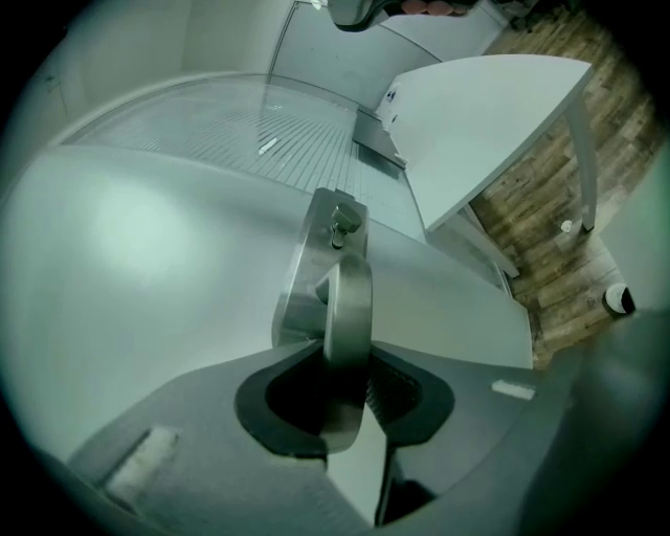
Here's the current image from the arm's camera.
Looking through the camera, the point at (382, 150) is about 523 millimeters away.
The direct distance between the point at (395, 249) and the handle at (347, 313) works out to 290 millimeters.
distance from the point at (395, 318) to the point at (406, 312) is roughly 34 millimeters
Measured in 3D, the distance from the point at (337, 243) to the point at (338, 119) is 1014 millimeters.
